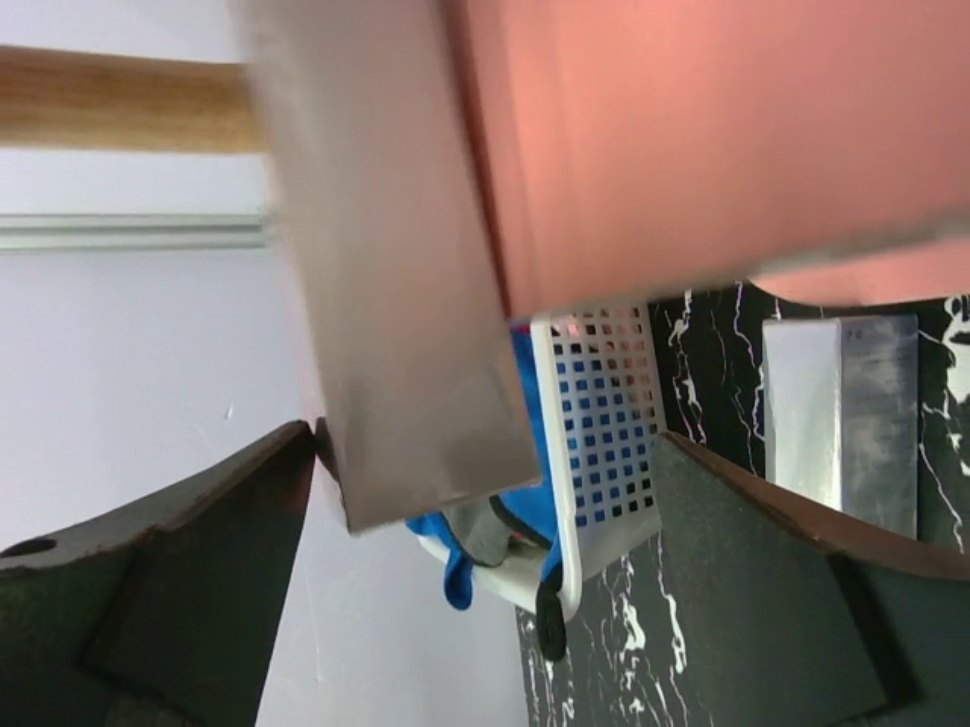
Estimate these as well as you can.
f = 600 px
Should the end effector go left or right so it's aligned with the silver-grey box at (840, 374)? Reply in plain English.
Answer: Relative to the gripper, the silver-grey box is on the right.
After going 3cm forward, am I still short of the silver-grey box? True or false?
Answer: true
